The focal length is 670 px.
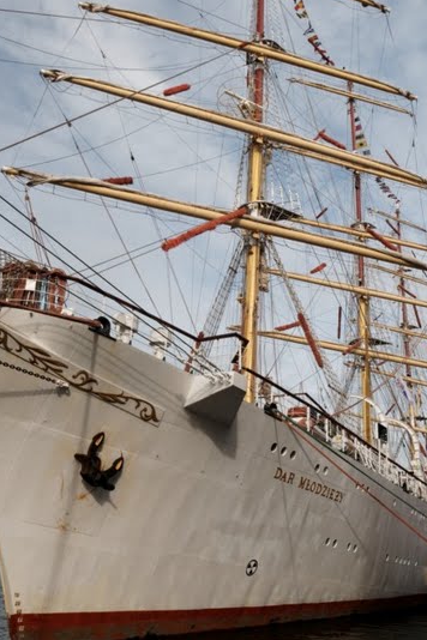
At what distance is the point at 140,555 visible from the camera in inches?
470

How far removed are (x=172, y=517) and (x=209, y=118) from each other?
12446 mm

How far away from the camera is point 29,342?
423 inches

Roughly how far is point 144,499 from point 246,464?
2.61 m

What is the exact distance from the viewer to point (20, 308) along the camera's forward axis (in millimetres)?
9807

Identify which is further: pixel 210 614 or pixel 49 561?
pixel 210 614

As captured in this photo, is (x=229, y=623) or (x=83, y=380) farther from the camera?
(x=229, y=623)

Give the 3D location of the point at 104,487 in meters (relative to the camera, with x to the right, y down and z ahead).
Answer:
(-1.88, 2.90, 11.38)

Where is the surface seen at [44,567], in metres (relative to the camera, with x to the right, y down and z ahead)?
(-2.83, 4.16, 10.95)

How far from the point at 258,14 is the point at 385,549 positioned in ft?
59.9

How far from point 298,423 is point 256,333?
133 inches

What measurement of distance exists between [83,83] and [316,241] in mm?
7986

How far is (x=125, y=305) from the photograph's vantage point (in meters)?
12.0

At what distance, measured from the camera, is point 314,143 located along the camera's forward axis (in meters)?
21.3

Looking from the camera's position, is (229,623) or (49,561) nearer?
(49,561)

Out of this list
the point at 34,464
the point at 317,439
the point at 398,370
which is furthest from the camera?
the point at 398,370

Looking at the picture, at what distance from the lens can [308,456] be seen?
51.4ft

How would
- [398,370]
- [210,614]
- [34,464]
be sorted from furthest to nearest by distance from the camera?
1. [398,370]
2. [210,614]
3. [34,464]

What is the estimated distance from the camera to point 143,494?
11903mm

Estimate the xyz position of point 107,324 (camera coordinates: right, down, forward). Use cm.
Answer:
(-187, 9, 1162)

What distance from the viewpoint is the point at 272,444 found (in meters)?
14.4

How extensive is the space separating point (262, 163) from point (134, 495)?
509 inches

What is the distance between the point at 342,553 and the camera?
17.6m
